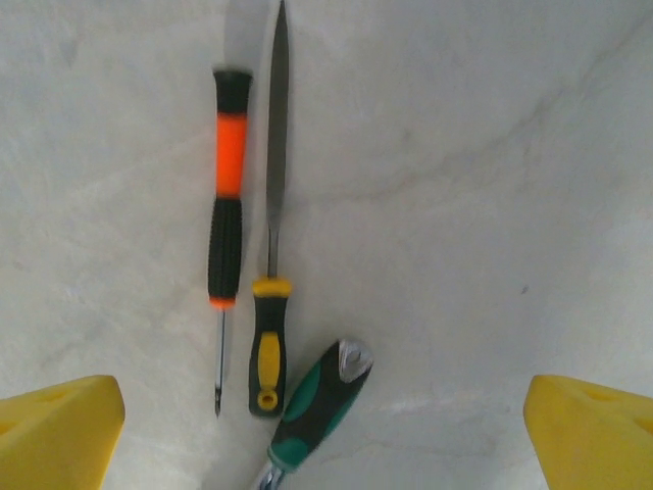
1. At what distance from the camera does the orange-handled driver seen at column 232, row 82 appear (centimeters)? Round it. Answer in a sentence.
Along the camera's viewing axis, the orange-handled driver seen at column 232, row 82 is 15 cm out.
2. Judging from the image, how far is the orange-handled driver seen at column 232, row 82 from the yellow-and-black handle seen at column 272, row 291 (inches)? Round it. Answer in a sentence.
distance from the orange-handled driver seen at column 232, row 82 to the yellow-and-black handle seen at column 272, row 291 is roughly 3 in
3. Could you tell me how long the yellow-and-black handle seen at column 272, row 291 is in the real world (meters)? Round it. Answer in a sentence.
In real life, the yellow-and-black handle seen at column 272, row 291 is about 0.06 m long.
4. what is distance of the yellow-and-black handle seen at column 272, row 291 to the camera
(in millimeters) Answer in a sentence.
Along the camera's viewing axis, the yellow-and-black handle seen at column 272, row 291 is 165 mm out.
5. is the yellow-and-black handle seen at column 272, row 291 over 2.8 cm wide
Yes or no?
no
